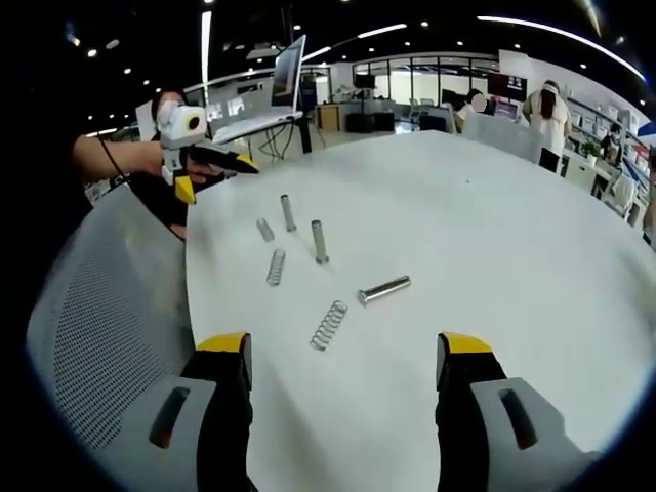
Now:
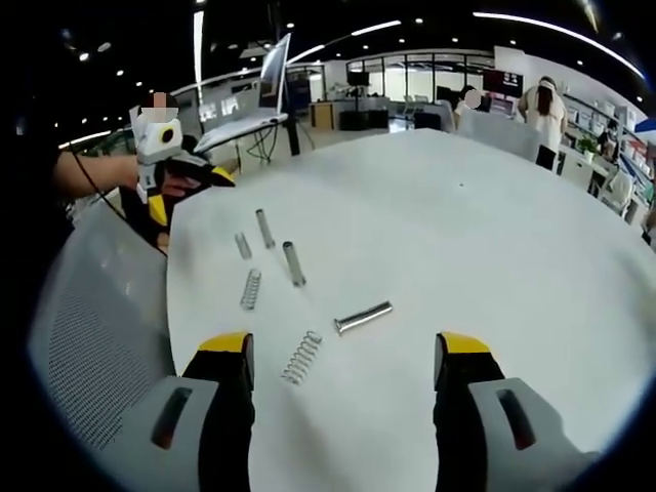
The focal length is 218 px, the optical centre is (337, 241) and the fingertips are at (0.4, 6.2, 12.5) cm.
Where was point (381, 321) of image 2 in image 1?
[402, 294]
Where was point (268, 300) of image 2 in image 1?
[292, 277]
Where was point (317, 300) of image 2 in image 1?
[341, 275]
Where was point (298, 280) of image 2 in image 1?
[322, 258]
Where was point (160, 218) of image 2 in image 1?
[187, 197]
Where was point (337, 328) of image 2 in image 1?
[362, 298]
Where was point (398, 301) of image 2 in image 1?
[415, 277]
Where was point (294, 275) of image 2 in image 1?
[318, 253]
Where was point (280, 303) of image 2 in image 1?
[304, 279]
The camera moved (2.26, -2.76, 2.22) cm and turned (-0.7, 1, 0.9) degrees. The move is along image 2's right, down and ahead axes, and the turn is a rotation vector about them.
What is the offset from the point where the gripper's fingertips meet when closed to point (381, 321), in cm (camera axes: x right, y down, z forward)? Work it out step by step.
Match in image 1: (402, 294)
Lens distortion: too large to triangulate
Depth ≈ 20.5 cm
Right of the camera ≈ 4.5 cm
Down from the camera ≈ 8.0 cm
Offset = (right, down, depth) − fingertips = (4.5, 8.0, 20.5) − (0.4, 6.2, 12.5) = (4.1, 1.8, 8.0) cm
Between the fingers? no
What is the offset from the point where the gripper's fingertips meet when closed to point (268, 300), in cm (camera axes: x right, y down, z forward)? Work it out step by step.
Match in image 1: (292, 277)
Lens distortion: too large to triangulate
Depth ≈ 23.7 cm
Right of the camera ≈ -8.0 cm
Down from the camera ≈ 6.8 cm
Offset = (right, down, depth) − fingertips = (-8.0, 6.8, 23.7) − (0.4, 6.2, 12.5) = (-8.4, 0.6, 11.2) cm
Between the fingers? no
